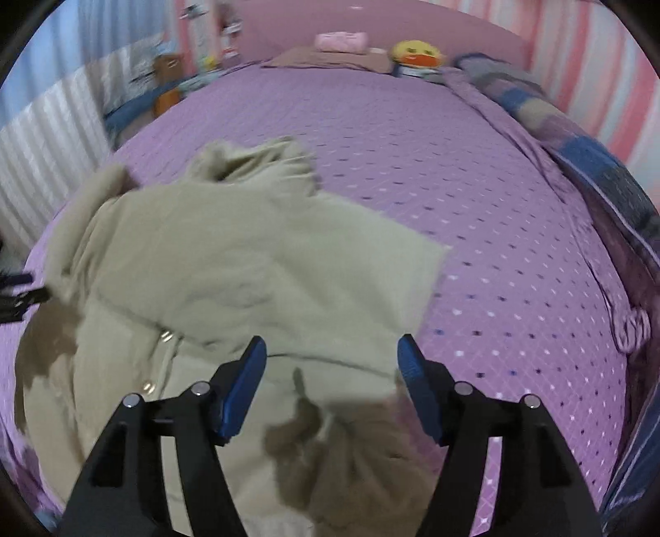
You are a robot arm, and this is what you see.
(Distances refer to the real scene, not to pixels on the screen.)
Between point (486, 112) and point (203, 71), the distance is 199 cm.
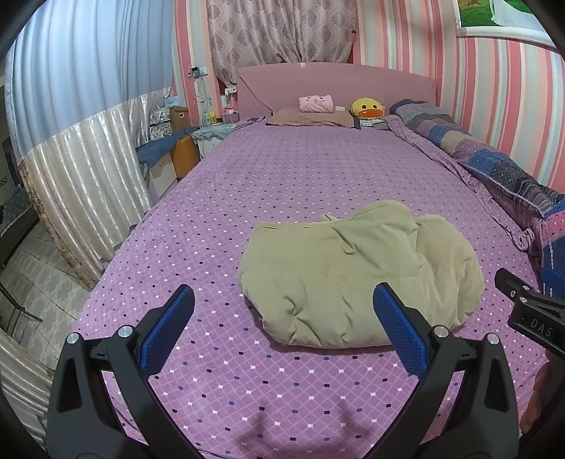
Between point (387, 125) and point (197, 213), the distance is 157 cm.
